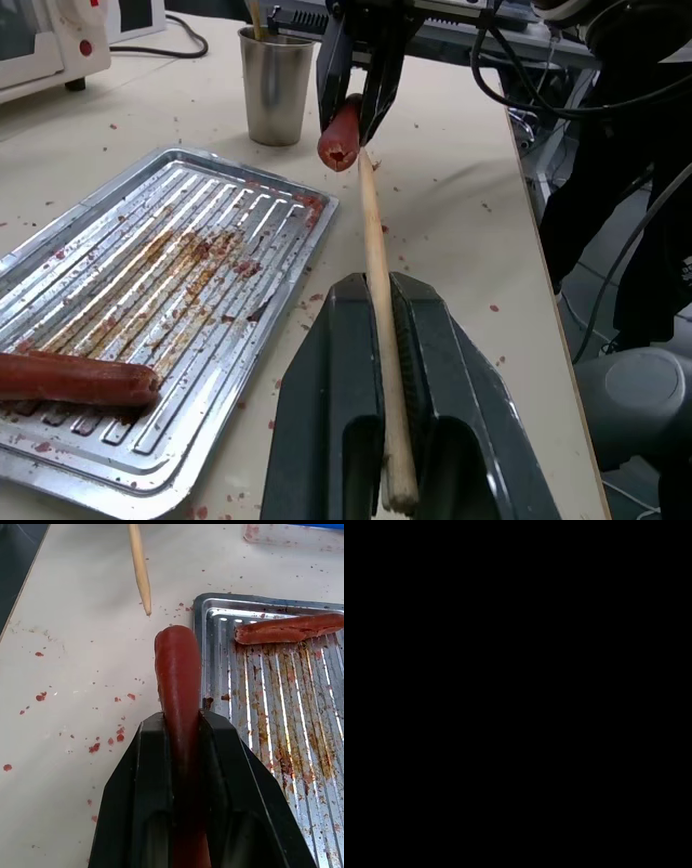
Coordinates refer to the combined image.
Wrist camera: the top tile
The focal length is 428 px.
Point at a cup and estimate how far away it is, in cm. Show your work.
Location: (275, 84)
Endpoints: (242, 83), (306, 93)
Apparent size = sqrt((306 - 242)^2 + (93 - 83)^2) = 65 px
True size ≈ 5.3 cm
Depth = focal length * true size / apparent size = 428 * 5.3 / 65 = 34.9 cm
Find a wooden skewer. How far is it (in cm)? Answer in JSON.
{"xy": [377, 281], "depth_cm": 9.0}
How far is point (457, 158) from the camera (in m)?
0.404
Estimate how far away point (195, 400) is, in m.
0.177
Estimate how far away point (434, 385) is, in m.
0.063
